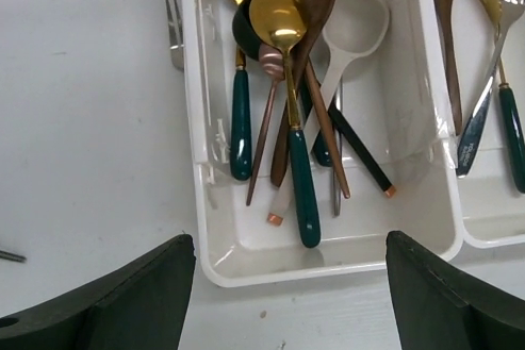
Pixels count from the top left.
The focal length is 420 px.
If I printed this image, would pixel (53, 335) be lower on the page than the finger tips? Yes.
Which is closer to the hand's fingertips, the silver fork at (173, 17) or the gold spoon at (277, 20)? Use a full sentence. Measured against the silver fork at (173, 17) and the gold spoon at (277, 20), the gripper tips sit closer to the gold spoon.
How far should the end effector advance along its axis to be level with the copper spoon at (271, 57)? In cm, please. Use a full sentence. The along-axis distance from the fingertips to the copper spoon at (271, 57) works out to 17.2 centimetres.
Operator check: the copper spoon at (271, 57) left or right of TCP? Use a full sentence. In the photo, the copper spoon at (271, 57) is found to the left of the gripper.
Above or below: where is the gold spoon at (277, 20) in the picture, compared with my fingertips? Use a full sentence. In the picture, the gold spoon at (277, 20) is above the fingertips.
